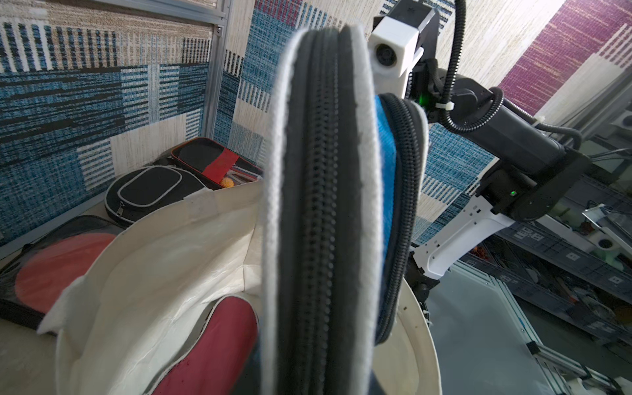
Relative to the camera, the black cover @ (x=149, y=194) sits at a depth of 49.7 centimeters.
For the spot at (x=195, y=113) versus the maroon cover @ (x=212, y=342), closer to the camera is the maroon cover @ (x=212, y=342).
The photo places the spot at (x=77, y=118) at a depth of 41.7 centimeters.
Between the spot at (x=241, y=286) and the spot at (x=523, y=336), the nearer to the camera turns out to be the spot at (x=241, y=286).
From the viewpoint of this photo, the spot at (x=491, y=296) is 75.7 centimeters away.
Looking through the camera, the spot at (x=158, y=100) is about 57.9 centimeters away.
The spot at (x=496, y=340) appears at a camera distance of 61.7 centimeters.
